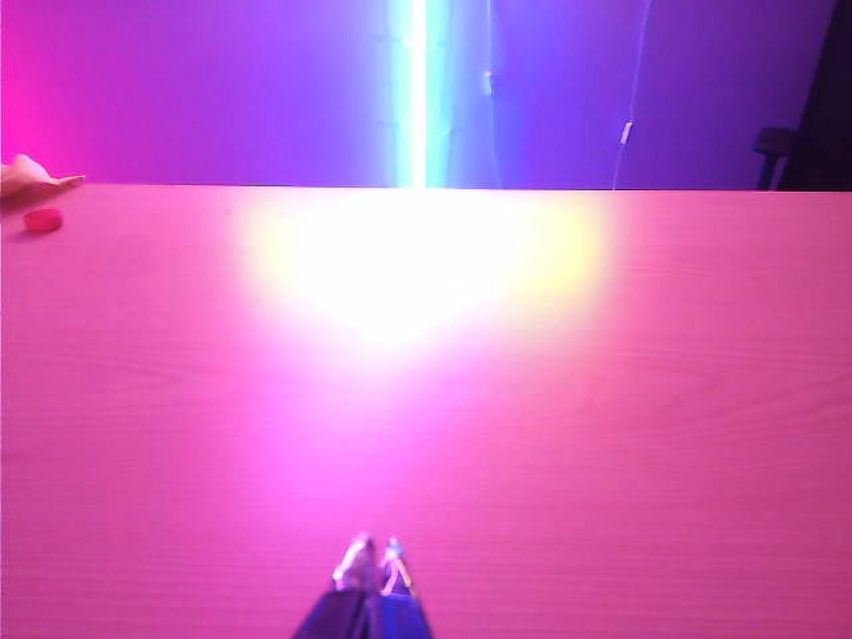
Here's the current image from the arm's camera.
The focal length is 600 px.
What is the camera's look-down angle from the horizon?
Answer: 31 deg.
